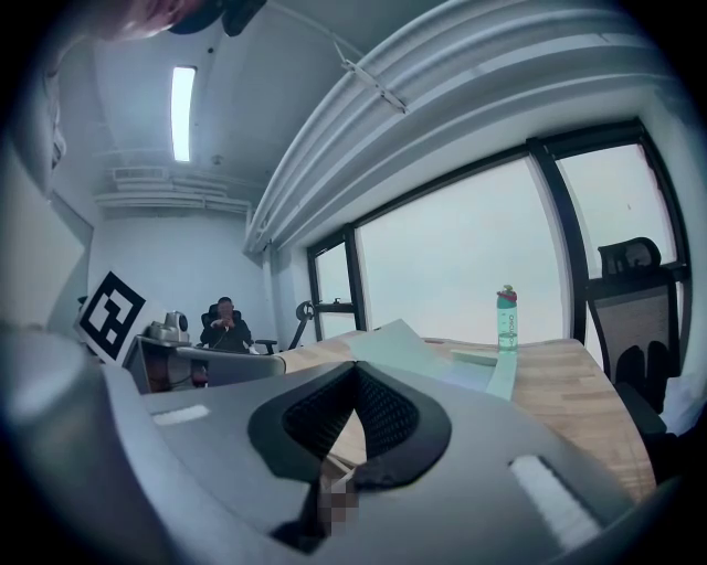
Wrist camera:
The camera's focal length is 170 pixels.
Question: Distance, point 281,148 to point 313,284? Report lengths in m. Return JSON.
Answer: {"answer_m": 2.06}

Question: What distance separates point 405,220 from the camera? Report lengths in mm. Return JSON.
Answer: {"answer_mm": 1300}

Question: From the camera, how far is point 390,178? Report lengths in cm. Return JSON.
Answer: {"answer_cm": 100}

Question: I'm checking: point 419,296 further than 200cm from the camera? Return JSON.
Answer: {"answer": false}

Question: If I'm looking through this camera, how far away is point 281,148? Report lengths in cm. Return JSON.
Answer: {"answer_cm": 191}

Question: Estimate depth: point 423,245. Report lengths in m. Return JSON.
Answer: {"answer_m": 1.20}

